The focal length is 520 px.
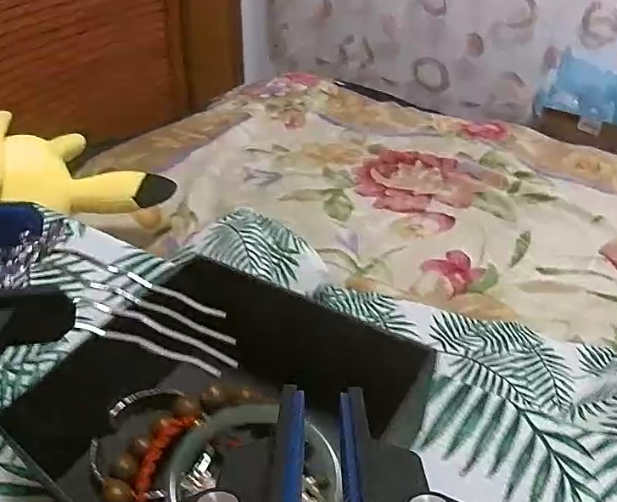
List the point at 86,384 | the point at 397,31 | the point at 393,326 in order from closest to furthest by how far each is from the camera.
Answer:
the point at 86,384
the point at 393,326
the point at 397,31

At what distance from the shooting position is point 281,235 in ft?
2.342

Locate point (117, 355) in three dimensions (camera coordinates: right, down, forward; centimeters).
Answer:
(-8.6, 4.6, 22.1)

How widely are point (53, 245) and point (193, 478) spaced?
0.246 m

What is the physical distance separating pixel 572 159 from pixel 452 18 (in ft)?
3.115

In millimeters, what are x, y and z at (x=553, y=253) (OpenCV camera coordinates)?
(418, 1, 826)

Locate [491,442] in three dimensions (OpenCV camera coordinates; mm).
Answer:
(85, 88, 220)

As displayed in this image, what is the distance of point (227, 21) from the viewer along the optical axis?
2.145 meters

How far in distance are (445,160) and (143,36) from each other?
0.783 metres

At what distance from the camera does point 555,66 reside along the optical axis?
5.493 ft

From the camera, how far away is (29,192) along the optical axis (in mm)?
671

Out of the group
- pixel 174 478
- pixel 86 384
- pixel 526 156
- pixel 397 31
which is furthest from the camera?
pixel 397 31

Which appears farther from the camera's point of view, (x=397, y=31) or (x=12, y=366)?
(x=397, y=31)

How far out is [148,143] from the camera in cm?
106.5

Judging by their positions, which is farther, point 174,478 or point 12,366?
point 12,366

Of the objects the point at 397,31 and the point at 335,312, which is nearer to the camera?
the point at 335,312

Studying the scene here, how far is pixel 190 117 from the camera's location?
123.8 cm

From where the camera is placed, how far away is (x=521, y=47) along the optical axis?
170.4 centimetres

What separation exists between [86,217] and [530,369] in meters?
0.671

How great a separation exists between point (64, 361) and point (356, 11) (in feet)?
6.756

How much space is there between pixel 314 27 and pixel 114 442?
7.060ft

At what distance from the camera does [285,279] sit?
68.1cm

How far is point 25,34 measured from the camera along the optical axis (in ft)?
2.922
